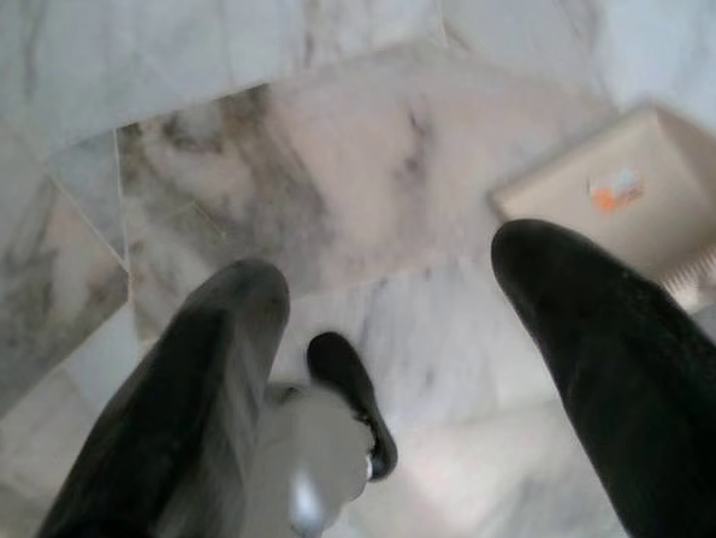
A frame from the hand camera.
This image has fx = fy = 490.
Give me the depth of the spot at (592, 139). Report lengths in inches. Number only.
24.8
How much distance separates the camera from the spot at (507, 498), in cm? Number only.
62.2
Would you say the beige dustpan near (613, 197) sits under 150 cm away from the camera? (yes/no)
yes
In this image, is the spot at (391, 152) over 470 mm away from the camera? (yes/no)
yes
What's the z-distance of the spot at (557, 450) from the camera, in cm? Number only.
62.1
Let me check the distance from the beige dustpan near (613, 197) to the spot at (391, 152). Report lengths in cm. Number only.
28.8
